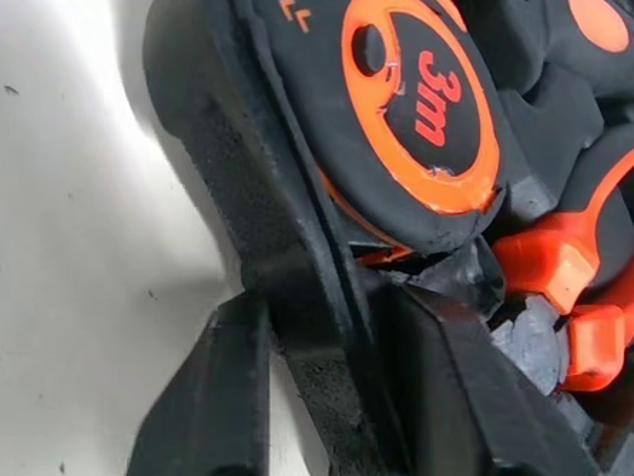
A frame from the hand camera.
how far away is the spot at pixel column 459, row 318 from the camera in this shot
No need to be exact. 0.08 m
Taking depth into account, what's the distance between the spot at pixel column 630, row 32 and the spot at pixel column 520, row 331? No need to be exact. 0.10 m
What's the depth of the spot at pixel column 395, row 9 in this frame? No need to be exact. 0.11 m
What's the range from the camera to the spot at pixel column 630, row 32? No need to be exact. 0.17 m
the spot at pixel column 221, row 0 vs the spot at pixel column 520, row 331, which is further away The spot at pixel column 520, row 331
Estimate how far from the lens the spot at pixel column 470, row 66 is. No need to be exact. 0.12 m
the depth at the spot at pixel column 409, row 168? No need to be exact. 0.10 m
